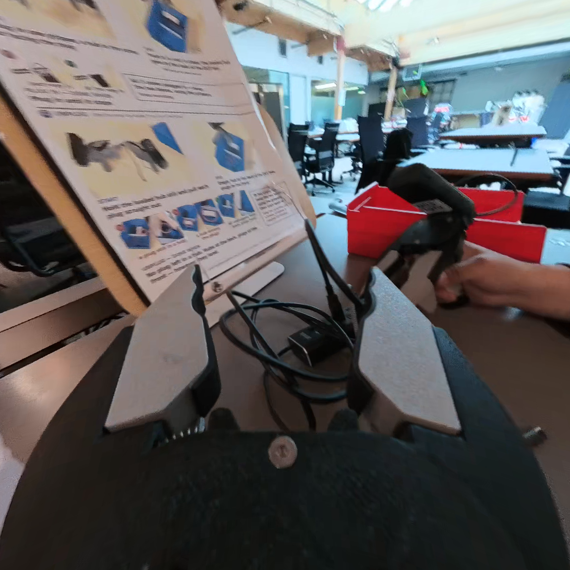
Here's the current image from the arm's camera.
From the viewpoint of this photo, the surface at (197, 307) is 100 millimeters away.
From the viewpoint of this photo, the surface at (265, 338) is 316 millimeters away.
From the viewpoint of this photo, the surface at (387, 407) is 63 millimeters away.
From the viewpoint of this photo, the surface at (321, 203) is 840 millimeters away.
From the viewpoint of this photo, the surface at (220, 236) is 287 millimeters away.
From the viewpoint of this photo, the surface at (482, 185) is 1372 millimeters away.
